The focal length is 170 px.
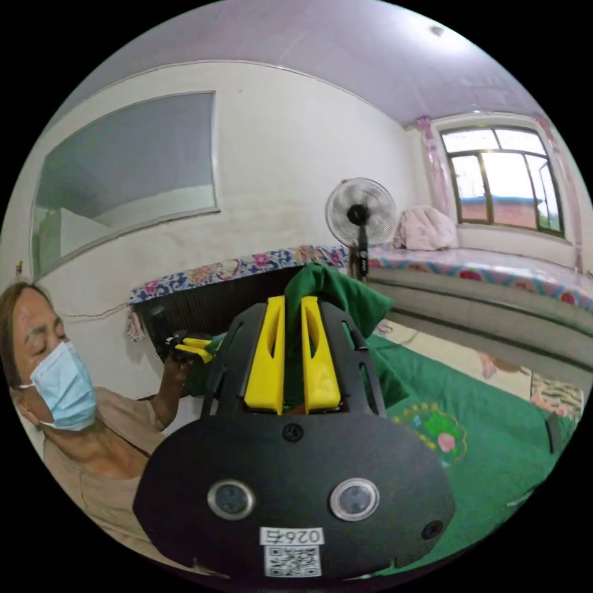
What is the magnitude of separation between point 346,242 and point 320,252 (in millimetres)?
370

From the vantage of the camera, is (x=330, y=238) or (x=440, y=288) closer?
(x=440, y=288)

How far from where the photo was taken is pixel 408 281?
1.82 metres

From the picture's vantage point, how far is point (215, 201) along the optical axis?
1.49 metres

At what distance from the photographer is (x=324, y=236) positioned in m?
2.16

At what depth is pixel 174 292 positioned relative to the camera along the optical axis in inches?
53.68

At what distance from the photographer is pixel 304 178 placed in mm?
1867

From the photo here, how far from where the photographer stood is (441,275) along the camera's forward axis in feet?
4.83

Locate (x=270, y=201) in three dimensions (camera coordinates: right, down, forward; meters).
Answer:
(-0.304, -1.097, 1.753)

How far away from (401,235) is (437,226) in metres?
0.72

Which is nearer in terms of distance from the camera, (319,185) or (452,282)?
(452,282)

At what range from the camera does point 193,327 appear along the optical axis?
146.3 cm

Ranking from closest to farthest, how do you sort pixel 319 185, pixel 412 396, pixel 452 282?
1. pixel 412 396
2. pixel 452 282
3. pixel 319 185

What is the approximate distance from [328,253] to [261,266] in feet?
2.96

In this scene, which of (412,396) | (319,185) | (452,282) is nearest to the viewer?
(412,396)

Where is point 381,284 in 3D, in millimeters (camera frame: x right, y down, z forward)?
(1111, -206, 2139)

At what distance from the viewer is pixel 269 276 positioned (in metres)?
1.77

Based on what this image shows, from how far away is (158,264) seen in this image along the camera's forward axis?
133.5 centimetres

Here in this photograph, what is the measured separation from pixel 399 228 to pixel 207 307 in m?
3.47

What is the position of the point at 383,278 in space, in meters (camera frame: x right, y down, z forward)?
(1.122, -0.284, 2.102)

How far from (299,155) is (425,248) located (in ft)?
7.91

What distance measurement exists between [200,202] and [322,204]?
145.9 centimetres

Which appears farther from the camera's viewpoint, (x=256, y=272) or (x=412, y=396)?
(x=256, y=272)
